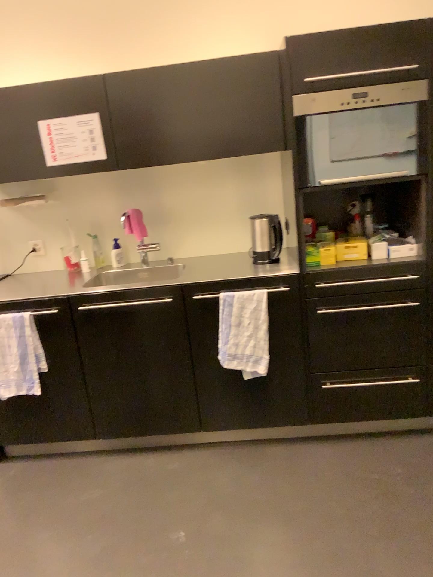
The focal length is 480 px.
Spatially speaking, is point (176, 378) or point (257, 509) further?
point (176, 378)

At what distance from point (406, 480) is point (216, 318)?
1.09 m

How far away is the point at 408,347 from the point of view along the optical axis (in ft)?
7.40

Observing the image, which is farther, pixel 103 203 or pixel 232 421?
pixel 103 203

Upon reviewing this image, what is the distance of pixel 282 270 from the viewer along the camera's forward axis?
2.32 meters

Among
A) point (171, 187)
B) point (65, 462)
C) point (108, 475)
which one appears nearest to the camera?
point (108, 475)

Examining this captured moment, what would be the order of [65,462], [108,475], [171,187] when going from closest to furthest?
[108,475], [65,462], [171,187]

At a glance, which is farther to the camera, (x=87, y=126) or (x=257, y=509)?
(x=87, y=126)

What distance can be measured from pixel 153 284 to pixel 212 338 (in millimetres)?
384

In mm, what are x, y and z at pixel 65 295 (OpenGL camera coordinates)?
(-732, -64, -2332)

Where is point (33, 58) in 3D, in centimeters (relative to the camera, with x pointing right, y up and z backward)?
(-98, 121, -259)

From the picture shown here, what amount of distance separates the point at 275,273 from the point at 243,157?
0.73 m

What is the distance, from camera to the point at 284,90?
79.4 inches

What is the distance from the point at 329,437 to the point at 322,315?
661mm

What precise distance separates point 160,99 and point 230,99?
0.33m

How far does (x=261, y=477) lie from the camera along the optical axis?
7.17ft

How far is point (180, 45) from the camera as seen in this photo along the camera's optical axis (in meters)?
2.53

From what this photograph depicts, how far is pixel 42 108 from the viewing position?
91.3 inches

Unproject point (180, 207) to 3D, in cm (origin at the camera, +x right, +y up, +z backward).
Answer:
(-20, 43, -276)

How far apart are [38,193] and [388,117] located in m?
1.93

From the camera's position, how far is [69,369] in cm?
240

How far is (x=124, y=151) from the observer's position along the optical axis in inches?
92.6

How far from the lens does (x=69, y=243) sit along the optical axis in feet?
9.36
